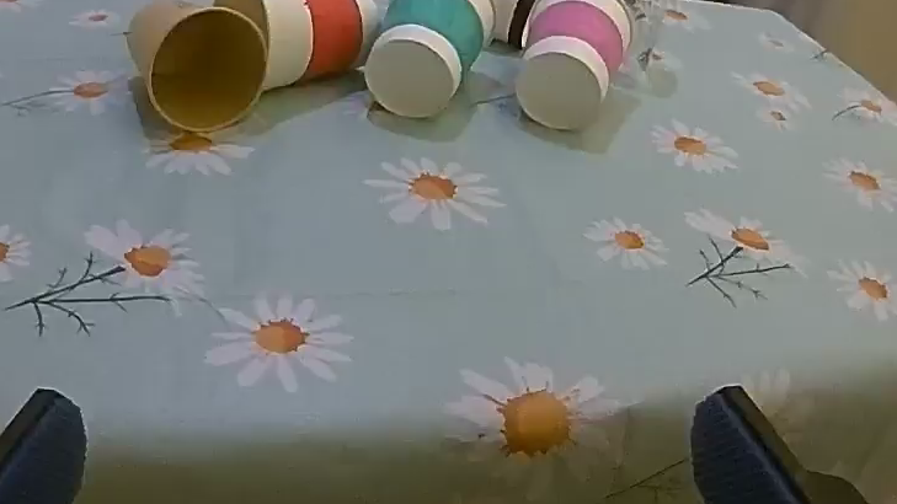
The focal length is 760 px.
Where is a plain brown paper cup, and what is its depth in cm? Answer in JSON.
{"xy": [201, 59], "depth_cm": 42.4}
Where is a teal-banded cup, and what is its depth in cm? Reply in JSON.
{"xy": [439, 15], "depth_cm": 44.7}
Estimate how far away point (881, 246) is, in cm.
38.3
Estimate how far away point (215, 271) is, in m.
0.321
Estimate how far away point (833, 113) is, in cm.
53.6
